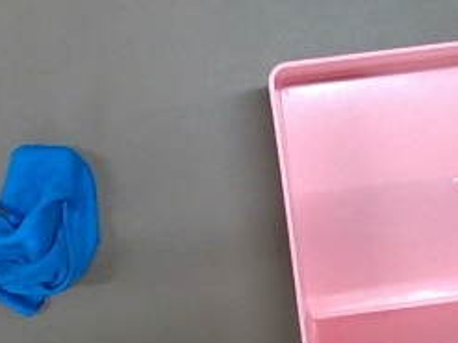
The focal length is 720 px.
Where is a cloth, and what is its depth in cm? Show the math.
Pixel: (34, 243)
Opposite edges: (0, 200), (88, 265)
Span in pixels = sqrt((88 - 0)^2 + (265 - 200)^2) = 109 px
Physical span ≈ 9.7 cm
Depth = focal length * physical span / span in pixels = 720 * 9.7 / 109 = 64.1 cm
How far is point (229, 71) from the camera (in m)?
0.639
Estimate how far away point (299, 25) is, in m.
0.633
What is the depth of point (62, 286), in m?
0.624
